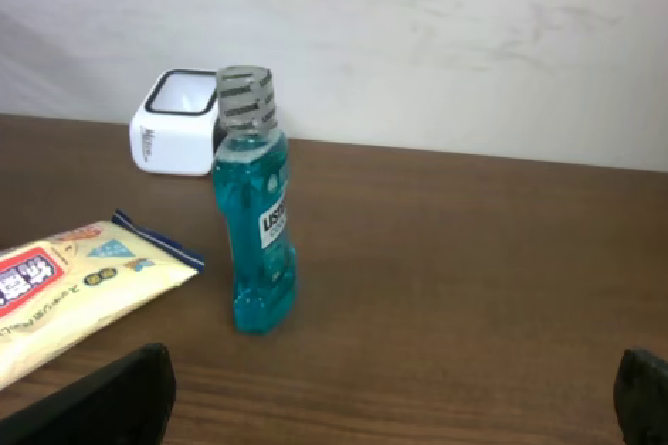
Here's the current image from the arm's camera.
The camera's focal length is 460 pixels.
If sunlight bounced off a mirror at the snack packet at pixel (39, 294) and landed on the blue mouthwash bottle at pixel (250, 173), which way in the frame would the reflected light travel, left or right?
right
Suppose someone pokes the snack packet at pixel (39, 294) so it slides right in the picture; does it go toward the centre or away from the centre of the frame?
toward the centre
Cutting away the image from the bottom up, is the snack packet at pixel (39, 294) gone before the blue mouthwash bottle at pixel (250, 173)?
yes
